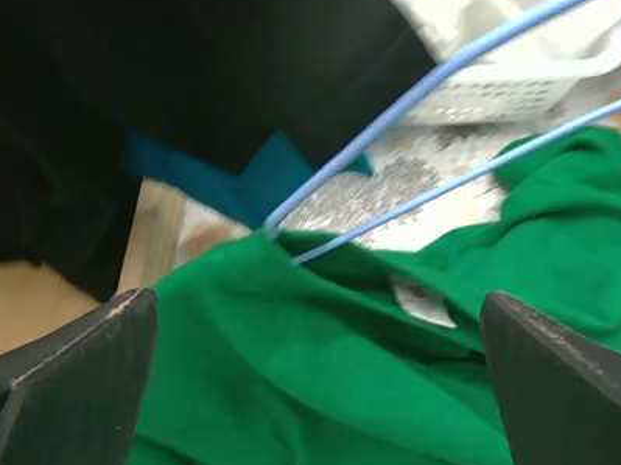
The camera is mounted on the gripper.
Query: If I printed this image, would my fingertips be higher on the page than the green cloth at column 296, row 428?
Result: yes
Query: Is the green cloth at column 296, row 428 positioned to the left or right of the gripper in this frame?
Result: left
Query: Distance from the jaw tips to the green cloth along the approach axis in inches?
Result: 2.0
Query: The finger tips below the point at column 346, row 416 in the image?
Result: no
